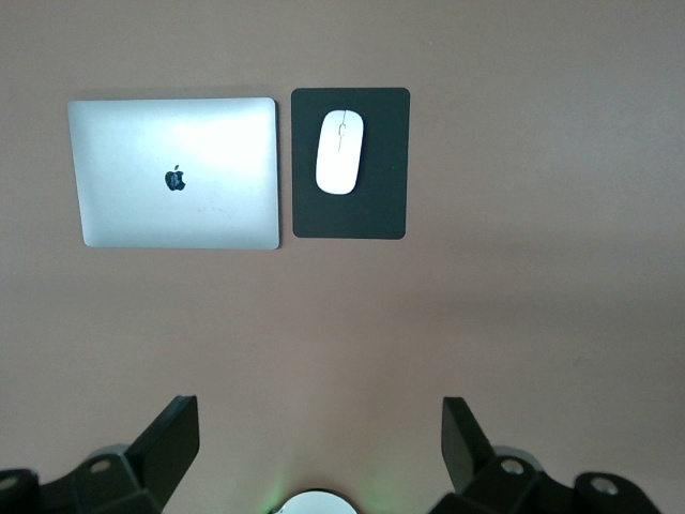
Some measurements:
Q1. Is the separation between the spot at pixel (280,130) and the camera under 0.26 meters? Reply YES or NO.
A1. NO.

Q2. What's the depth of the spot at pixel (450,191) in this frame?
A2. 58.6 centimeters.

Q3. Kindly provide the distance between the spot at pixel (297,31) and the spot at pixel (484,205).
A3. 35.0 centimeters.

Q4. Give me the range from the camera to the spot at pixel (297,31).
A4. 55.6 centimeters.

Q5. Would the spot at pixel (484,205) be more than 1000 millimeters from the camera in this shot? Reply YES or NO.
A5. NO.

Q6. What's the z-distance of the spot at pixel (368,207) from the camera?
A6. 59.7 centimeters.

